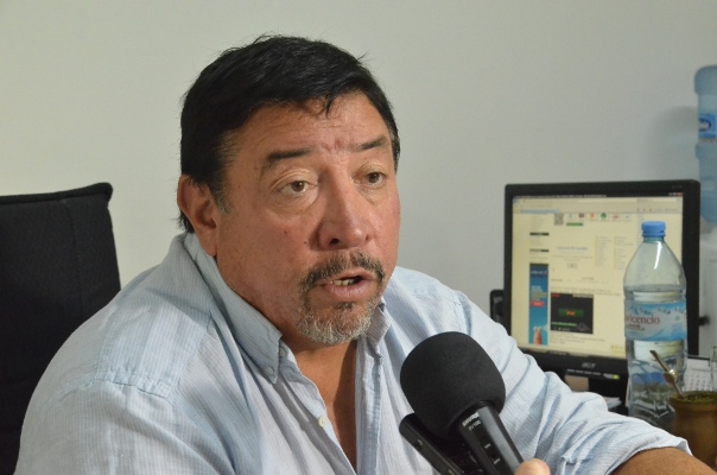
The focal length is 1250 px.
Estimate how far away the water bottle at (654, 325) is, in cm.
169.0
